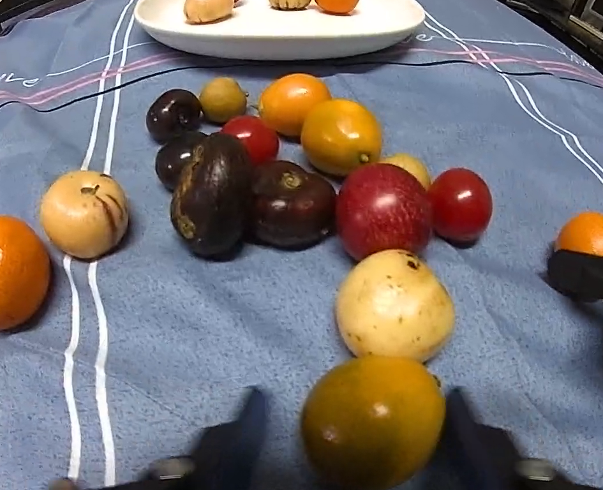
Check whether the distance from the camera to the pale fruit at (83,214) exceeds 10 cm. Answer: yes
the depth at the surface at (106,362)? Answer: Maybe 12.3 cm.
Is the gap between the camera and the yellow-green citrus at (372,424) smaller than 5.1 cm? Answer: no
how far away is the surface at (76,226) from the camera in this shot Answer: Depth: 13.8 cm.
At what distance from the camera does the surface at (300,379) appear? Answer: Looks like 12.3 cm.
